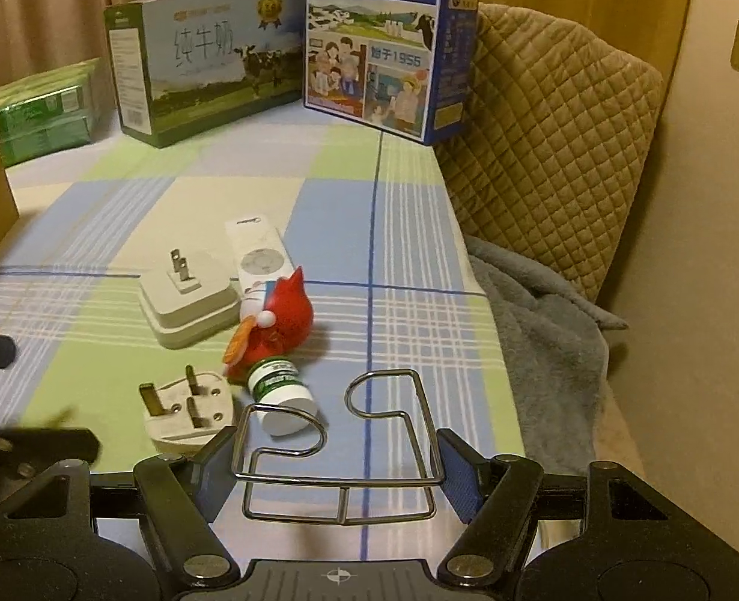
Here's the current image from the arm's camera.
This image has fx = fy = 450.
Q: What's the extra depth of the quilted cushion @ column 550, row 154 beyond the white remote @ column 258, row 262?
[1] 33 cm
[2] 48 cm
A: 1
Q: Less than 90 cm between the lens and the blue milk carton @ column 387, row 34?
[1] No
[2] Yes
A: 2
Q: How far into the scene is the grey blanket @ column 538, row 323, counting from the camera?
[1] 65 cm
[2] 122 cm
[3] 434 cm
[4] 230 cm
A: 1
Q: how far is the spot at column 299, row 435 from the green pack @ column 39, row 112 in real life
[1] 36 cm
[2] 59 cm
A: 2
